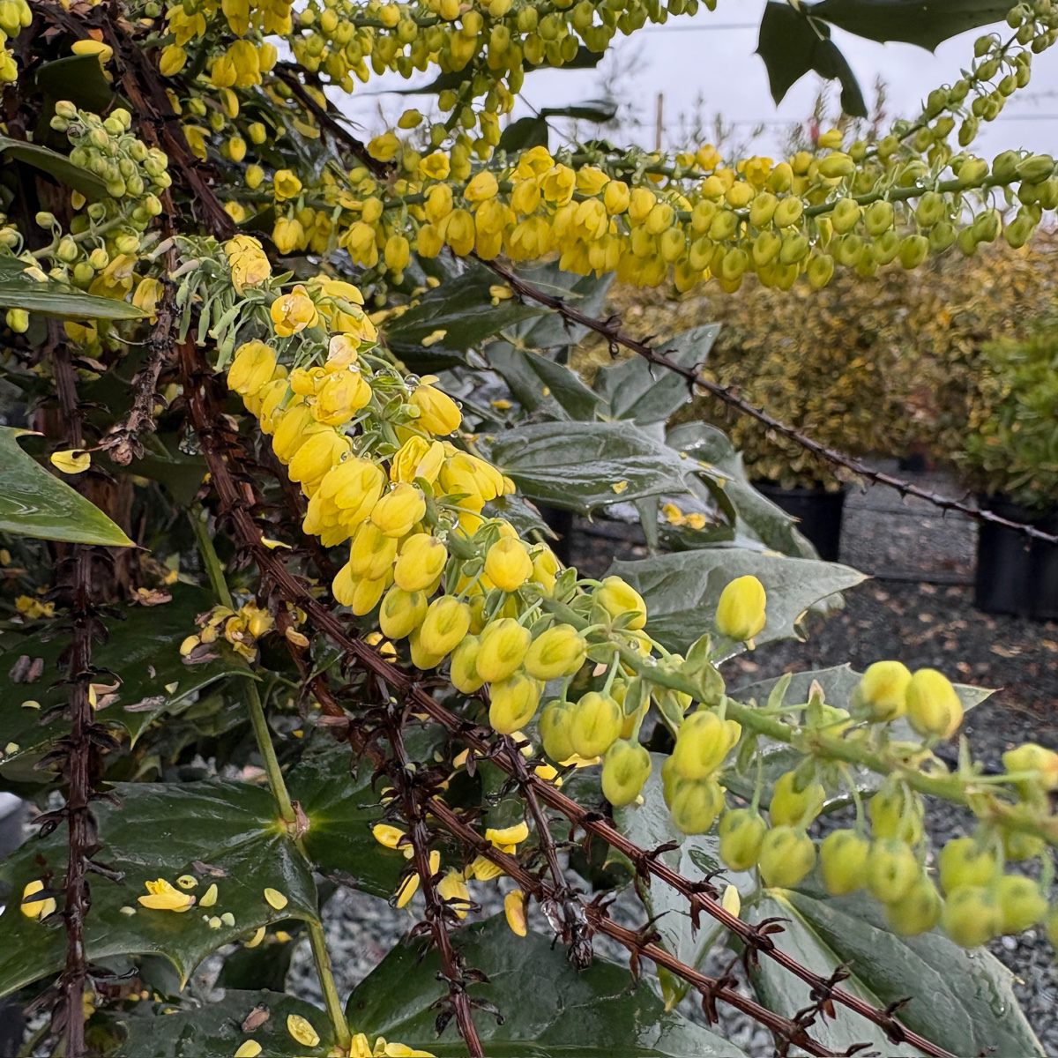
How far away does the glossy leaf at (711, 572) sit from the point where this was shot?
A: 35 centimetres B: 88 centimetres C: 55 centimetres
A
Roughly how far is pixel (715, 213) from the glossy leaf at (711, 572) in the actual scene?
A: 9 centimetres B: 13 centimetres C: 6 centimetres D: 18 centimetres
A
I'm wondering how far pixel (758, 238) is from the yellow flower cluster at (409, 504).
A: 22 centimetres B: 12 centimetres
B
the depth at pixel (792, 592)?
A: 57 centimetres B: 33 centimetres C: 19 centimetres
B
